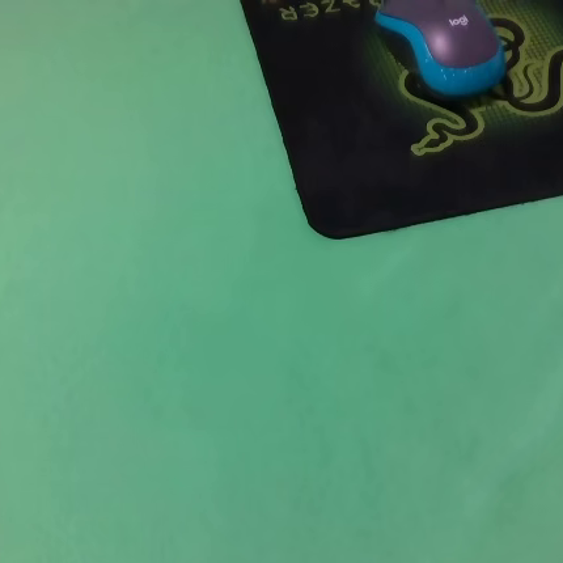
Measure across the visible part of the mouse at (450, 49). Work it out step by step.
Actual size ≈ 6.7 cm
Edges: (394, 49), (502, 49)
Size in the image = 502 - 394 = 108 px
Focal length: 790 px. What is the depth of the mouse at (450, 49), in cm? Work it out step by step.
Distance = focal length * actual size / size in the image = 790 * 6.7 / 108 = 49.0 cm
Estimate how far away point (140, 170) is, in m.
0.476
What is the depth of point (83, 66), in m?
0.529
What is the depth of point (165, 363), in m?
0.402
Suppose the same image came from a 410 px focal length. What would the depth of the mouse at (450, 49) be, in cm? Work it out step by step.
Distance = focal length * actual size / size in the image = 410 * 6.7 / 108 = 25.4 cm
